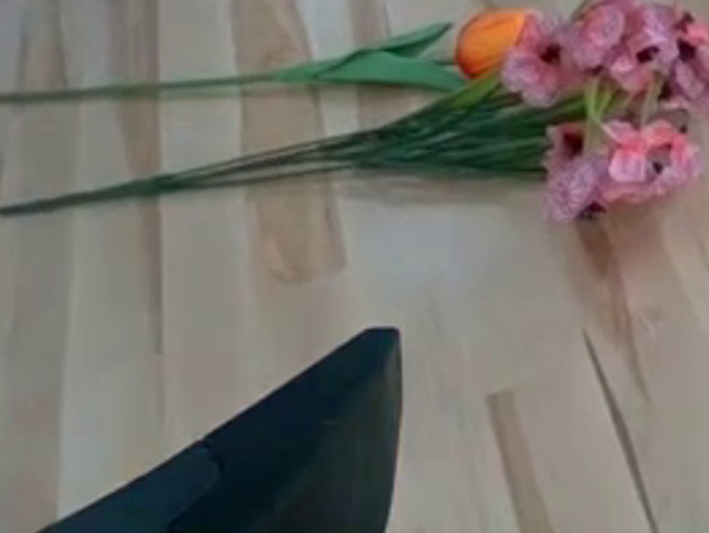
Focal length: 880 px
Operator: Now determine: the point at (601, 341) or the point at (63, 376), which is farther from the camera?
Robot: point at (63, 376)
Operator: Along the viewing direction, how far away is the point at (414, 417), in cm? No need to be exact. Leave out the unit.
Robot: 35
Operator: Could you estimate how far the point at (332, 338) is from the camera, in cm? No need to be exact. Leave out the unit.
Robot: 38
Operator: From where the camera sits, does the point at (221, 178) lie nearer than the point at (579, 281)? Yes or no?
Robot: no
